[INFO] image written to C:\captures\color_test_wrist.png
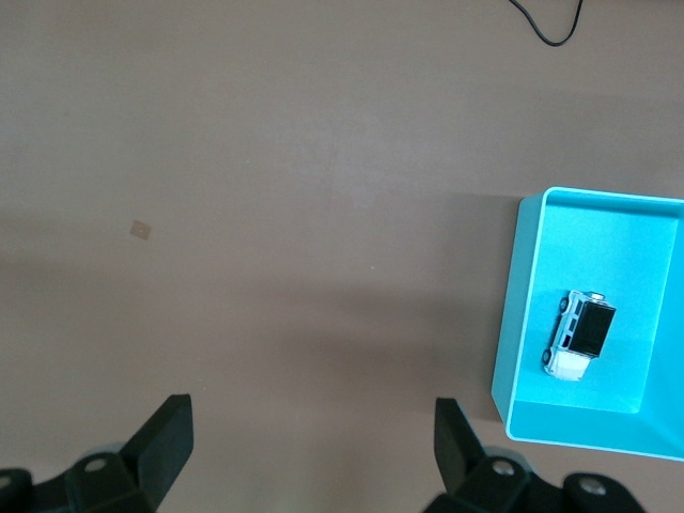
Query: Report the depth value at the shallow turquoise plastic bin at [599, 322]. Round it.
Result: 54 centimeters
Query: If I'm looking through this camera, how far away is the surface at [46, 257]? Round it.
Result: 63 centimeters
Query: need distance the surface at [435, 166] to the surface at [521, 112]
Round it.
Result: 14 centimeters
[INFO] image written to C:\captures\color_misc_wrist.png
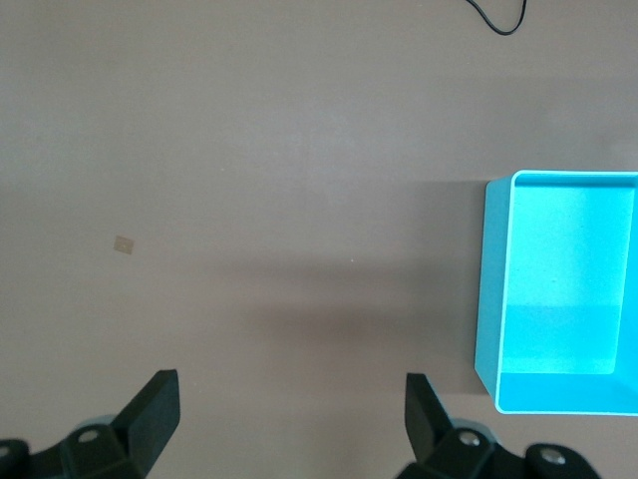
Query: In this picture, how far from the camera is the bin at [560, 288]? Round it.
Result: 59 centimeters
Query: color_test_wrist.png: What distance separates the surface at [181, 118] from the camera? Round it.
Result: 60 centimeters
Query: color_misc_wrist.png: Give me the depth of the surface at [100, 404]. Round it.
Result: 62 centimeters
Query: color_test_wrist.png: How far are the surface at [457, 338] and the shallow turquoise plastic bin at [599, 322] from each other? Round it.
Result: 19 centimeters
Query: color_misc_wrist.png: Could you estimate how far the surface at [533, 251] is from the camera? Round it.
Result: 58 centimeters
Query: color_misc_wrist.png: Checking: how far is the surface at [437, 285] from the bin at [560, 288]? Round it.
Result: 19 centimeters
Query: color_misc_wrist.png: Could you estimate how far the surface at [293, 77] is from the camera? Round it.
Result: 56 centimeters
